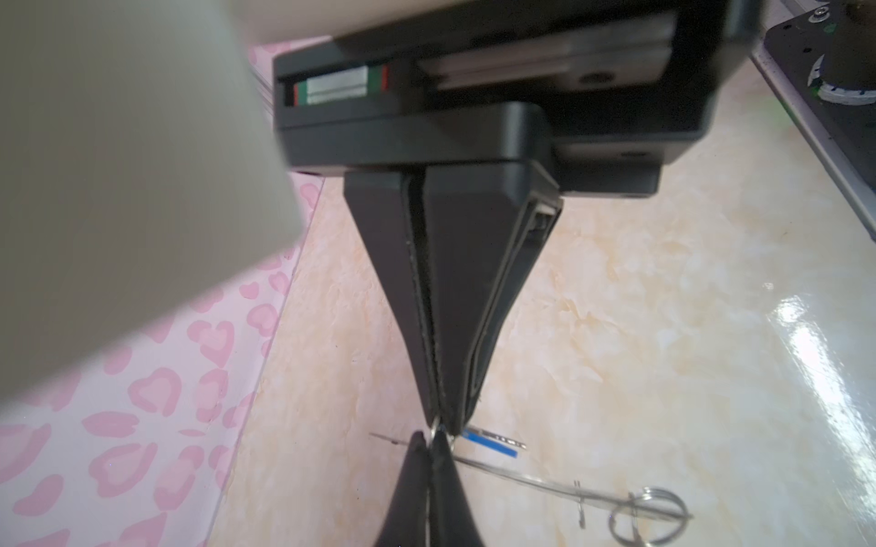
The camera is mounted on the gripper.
From the jaws, how far left or right is the blue key @ [491, 445] (millimeters)? -> For the blue key @ [491, 445]: 61 millimetres to the right.
